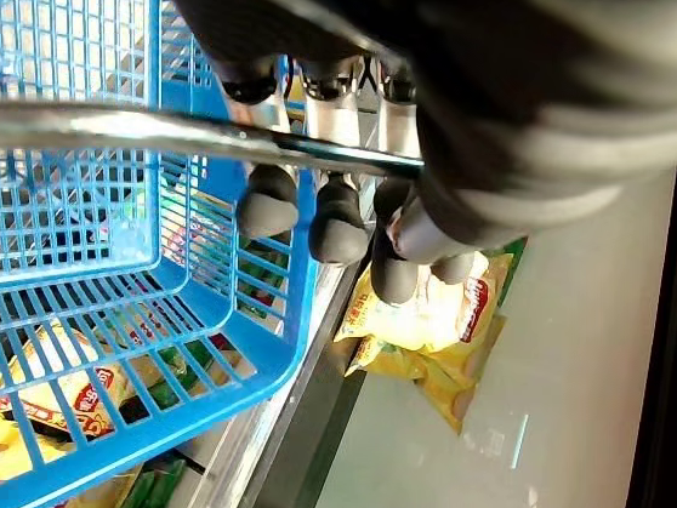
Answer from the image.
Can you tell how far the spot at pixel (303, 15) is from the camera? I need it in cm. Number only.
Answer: 6.9
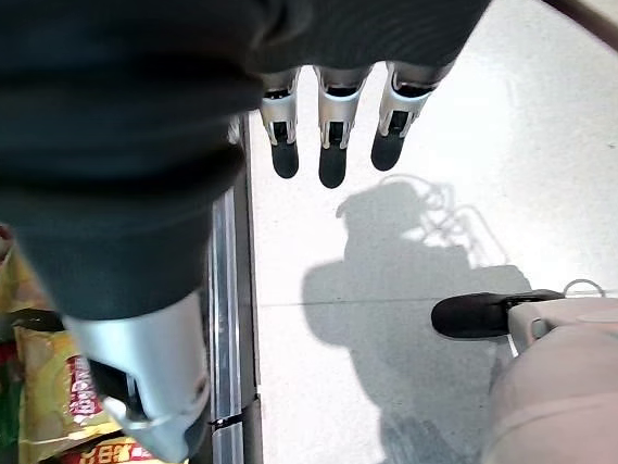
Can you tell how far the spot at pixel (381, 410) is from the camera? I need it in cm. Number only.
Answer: 56.8
